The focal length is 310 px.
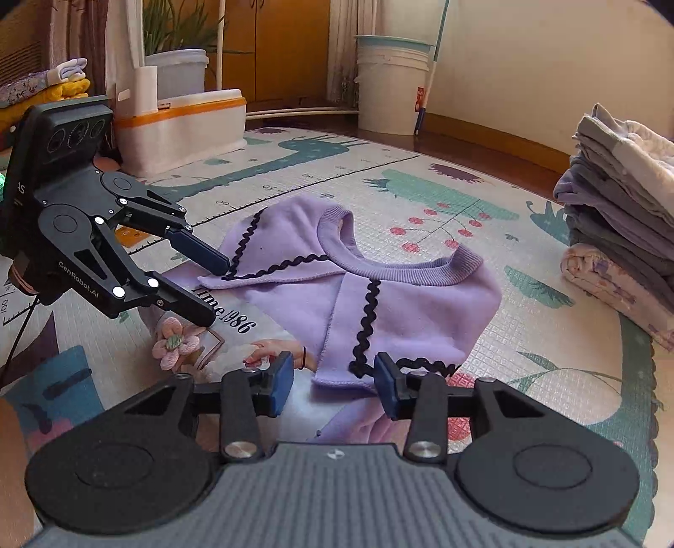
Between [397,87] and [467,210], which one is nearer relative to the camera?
[467,210]

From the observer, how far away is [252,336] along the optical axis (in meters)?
0.186

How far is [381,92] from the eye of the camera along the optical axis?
115.1cm

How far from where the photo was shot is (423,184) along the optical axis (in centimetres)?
62.5

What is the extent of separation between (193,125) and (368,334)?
78.6cm

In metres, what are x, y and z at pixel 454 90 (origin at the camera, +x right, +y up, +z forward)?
(0.586, 0.934, 1.222)

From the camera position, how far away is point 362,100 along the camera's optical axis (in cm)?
124.5

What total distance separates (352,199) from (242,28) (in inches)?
54.16

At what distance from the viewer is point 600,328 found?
0.273 metres

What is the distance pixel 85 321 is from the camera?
0.257 meters

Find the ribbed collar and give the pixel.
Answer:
(392, 269)

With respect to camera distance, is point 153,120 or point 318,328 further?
point 153,120

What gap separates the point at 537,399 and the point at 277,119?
157.3cm

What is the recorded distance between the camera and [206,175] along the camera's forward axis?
0.637 metres

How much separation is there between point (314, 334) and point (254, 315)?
0.044m

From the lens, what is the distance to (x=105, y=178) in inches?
7.88

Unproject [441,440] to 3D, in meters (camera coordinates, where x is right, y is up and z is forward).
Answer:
(0.024, -0.034, 0.060)
